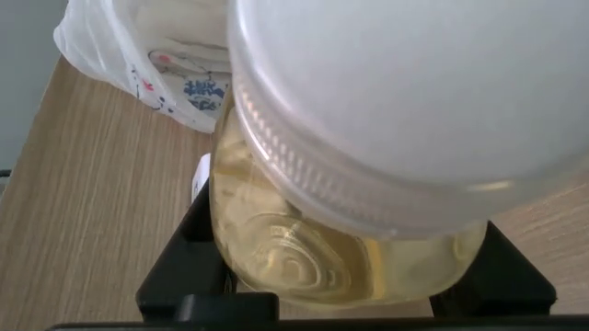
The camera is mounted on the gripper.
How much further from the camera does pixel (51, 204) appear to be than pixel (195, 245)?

approximately 164 mm

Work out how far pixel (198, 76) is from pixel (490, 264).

approximately 374 mm

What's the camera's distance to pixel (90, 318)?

approximately 220 mm

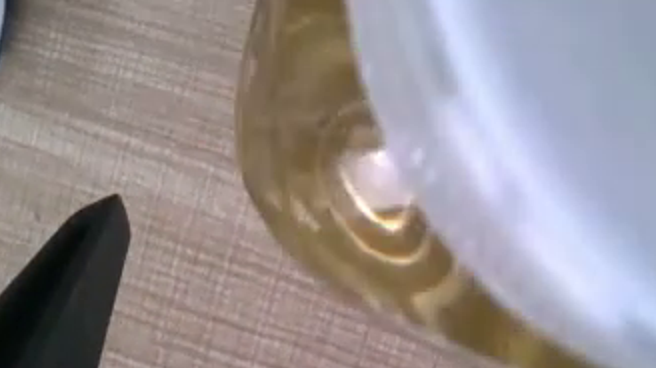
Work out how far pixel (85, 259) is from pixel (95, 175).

approximately 125 mm

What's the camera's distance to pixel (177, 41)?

approximately 221 mm

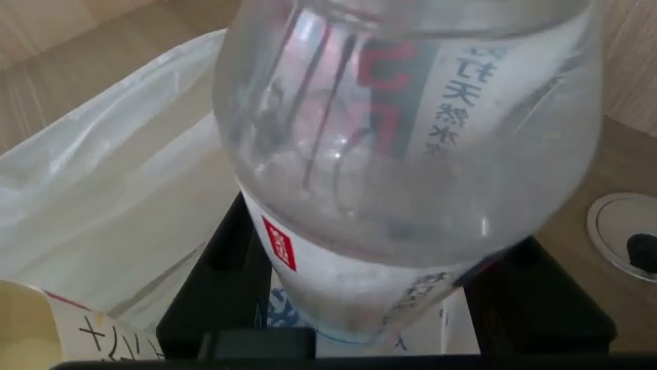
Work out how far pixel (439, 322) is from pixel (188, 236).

approximately 171 mm

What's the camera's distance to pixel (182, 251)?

approximately 232 mm

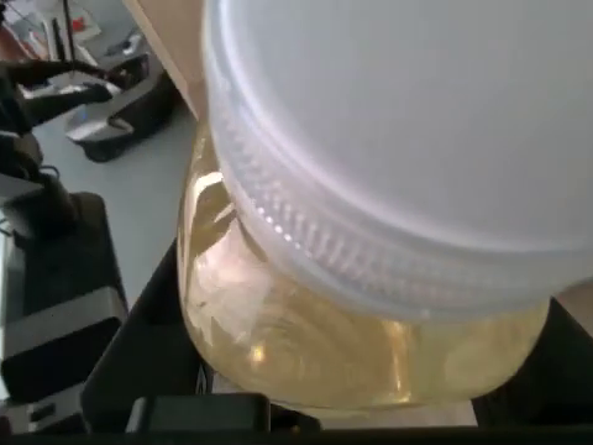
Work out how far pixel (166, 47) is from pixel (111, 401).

approximately 821 mm

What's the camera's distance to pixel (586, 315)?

approximately 409 mm

